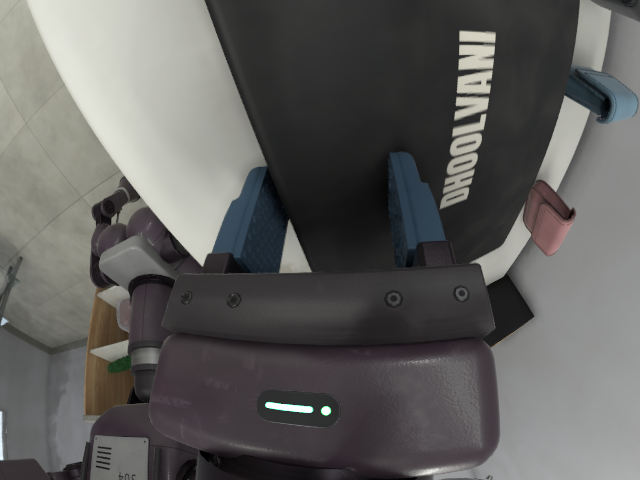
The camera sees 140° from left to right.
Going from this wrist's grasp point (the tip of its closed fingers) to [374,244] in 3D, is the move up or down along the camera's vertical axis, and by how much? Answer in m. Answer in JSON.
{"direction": "down", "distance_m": 0.029}

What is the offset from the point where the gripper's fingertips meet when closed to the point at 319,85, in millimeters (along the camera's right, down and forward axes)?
(-7, -27, -50)

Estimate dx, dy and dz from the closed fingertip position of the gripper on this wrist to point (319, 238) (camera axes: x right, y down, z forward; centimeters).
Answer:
(-0.7, 2.5, 1.0)

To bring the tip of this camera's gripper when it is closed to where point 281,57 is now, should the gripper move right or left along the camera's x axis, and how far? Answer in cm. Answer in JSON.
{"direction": "left", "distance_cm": 1.9}

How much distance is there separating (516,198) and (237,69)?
0.22 metres

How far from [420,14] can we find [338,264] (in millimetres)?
140

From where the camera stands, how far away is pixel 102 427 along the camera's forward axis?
33.2 cm

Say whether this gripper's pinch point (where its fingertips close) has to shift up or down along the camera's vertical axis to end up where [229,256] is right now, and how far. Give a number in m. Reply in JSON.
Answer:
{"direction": "down", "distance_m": 0.032}

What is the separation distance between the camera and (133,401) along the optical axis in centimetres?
46.7

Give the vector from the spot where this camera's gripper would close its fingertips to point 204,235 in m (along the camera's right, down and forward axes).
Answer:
(-0.081, 0.023, 0.030)

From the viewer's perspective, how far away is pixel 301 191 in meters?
0.11

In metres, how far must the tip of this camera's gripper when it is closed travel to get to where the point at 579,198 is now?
0.39

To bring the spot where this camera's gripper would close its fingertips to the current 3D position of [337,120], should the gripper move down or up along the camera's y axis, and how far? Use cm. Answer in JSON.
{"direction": "up", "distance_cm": 1.9}

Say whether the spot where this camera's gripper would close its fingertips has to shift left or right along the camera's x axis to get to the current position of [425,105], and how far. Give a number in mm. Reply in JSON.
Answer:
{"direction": "right", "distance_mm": 38}

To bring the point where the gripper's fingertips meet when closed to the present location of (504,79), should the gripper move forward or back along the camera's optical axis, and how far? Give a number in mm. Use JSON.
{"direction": "back", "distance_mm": 39}

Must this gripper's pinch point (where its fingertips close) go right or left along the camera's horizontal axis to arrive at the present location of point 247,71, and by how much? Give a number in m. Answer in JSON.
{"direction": "left", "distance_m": 0.029}

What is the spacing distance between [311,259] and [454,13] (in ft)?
0.46

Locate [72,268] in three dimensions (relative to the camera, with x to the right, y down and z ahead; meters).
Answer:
(-1.647, 0.190, 1.180)

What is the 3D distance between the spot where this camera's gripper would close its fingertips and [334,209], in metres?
0.01

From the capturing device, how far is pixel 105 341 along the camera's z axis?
3.973 feet
